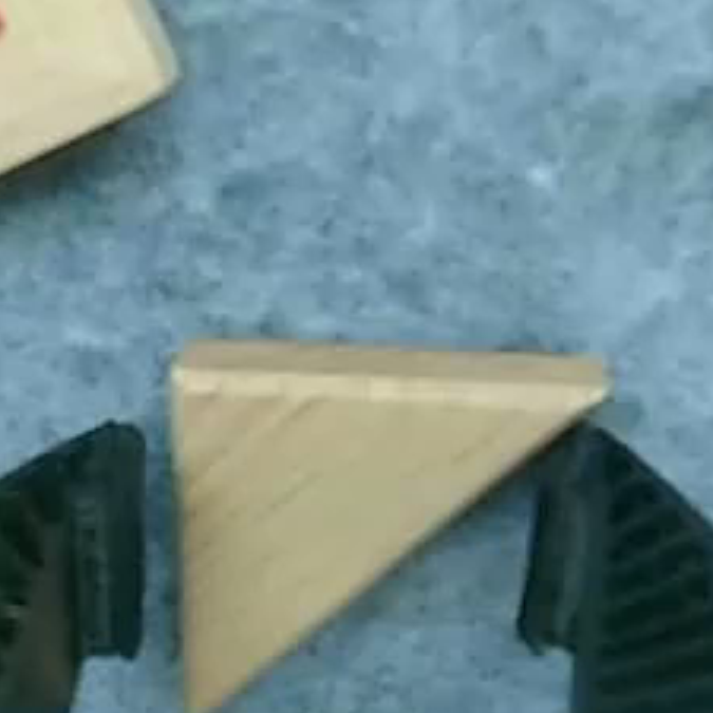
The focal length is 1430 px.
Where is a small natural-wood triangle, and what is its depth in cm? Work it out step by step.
Position in the image: (327, 461)
Edges: (238, 343), (406, 554)
Size in the image = √((406 - 238)² + (554 - 343)²) = 270 px
Actual size ≈ 2.3 cm
Depth = focal length · actual size / size in the image = 1430 · 2.3 / 270 = 12.2 cm
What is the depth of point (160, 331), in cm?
12.6
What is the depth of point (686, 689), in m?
0.093
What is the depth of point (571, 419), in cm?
11.7
